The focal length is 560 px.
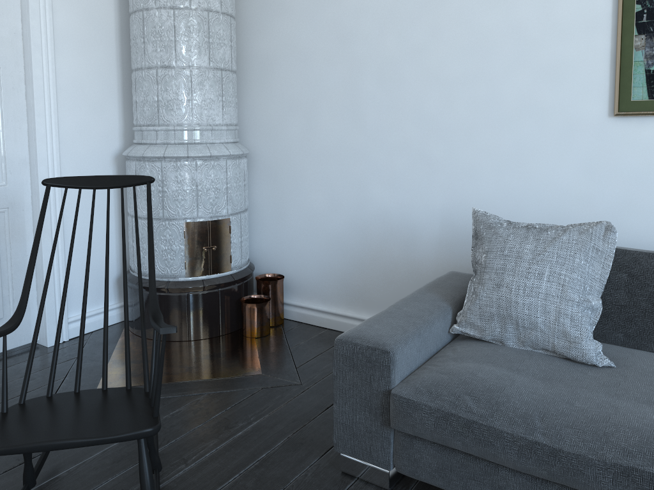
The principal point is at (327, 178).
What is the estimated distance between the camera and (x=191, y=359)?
9.40ft

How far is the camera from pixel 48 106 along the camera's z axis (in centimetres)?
299

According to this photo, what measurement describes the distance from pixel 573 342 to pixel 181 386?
5.54 feet

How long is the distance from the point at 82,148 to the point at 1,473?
1.75m

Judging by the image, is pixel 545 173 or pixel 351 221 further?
pixel 351 221

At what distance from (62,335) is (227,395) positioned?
47.3 inches

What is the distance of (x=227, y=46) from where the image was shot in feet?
10.5

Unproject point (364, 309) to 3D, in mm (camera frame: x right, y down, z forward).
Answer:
(210, 742, 3165)

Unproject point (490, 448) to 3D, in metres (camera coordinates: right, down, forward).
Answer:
(0.46, 0.75, 1.56)

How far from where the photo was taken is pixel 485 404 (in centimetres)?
164

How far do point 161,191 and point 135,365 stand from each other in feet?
2.96

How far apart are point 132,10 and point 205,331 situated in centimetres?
184

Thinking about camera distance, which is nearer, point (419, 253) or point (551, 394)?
point (551, 394)

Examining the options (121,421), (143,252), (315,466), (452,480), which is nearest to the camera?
(121,421)

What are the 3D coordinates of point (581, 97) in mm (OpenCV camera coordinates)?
(1111, -350, 2455)

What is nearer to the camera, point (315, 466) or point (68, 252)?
point (315, 466)

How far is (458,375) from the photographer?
1.78 m

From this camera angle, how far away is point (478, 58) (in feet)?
8.84

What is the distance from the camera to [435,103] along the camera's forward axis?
283cm

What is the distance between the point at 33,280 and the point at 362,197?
184cm

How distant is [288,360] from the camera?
112 inches

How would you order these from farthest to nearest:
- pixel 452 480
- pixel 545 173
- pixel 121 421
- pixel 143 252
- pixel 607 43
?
pixel 143 252 > pixel 545 173 > pixel 607 43 > pixel 452 480 > pixel 121 421

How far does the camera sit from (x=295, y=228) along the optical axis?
3393 millimetres
